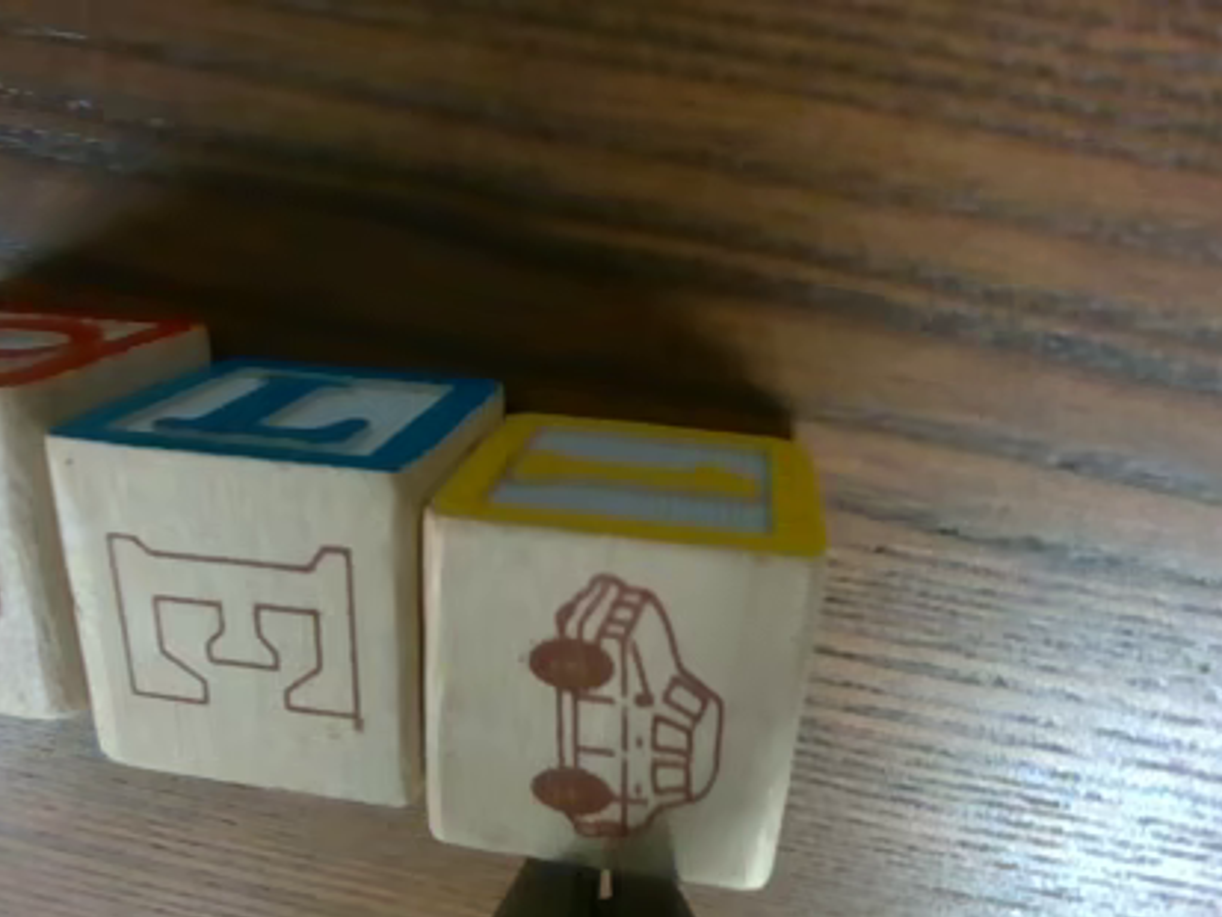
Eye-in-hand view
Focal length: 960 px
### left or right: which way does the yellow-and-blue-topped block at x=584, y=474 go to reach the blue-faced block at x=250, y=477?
left

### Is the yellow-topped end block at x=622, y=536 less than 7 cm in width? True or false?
true

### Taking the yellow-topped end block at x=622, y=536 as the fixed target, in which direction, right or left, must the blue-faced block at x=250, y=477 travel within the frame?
right

